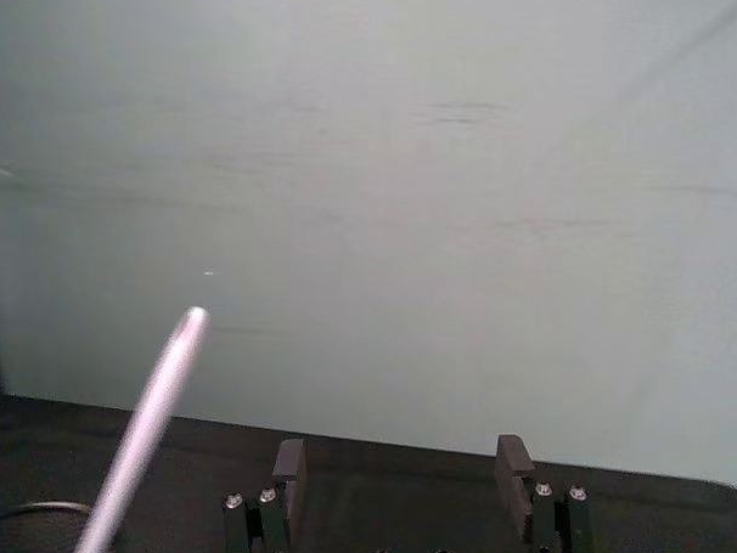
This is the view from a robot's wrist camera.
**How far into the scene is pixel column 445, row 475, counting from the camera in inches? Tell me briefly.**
That's 14.3 inches.

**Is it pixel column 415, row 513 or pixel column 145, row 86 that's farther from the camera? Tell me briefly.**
Farther: pixel column 145, row 86

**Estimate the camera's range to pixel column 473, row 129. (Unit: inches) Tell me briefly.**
Around 24.0 inches.

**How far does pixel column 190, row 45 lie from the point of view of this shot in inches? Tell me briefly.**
Estimated at 24.8 inches.

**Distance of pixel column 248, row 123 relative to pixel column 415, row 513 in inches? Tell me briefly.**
Somewhere around 20.8 inches.

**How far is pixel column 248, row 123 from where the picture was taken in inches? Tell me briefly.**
Close to 25.5 inches.

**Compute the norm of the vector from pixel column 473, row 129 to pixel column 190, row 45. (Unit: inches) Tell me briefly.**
~15.3 inches

